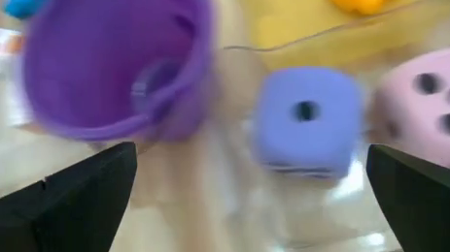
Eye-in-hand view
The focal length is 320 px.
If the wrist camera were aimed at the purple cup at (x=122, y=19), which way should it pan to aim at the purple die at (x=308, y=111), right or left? Right.
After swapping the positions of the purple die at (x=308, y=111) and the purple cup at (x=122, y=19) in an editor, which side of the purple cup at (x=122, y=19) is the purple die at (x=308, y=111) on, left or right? Left.
